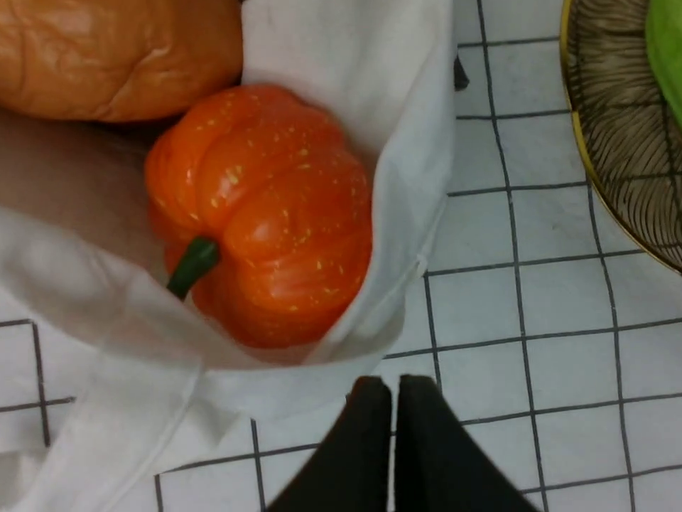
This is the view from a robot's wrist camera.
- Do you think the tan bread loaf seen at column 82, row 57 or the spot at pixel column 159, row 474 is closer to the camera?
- The tan bread loaf seen at column 82, row 57
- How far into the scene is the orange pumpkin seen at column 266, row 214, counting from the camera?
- Roughly 17.4 cm
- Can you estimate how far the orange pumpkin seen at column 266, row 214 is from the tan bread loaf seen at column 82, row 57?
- Roughly 6.5 cm
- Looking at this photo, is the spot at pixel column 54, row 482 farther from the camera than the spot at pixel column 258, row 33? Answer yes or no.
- No
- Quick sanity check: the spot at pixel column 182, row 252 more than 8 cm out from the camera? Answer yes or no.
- Yes
